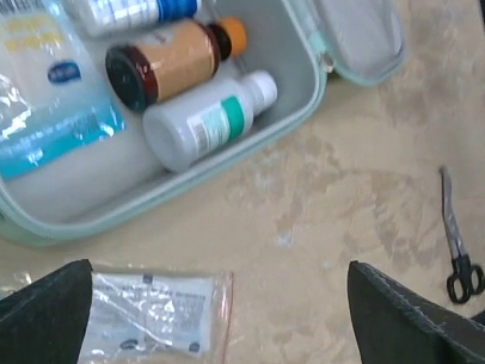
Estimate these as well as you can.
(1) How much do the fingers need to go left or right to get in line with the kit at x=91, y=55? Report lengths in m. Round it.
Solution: Left by 0.09 meters.
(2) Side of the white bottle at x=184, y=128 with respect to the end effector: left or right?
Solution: Left.
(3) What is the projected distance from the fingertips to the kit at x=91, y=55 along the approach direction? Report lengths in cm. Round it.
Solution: ~19 centimeters.
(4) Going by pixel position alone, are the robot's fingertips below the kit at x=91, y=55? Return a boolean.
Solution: True.
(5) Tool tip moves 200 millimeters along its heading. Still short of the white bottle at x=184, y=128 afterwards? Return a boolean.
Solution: False
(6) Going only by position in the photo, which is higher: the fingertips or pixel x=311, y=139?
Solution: Pixel x=311, y=139.
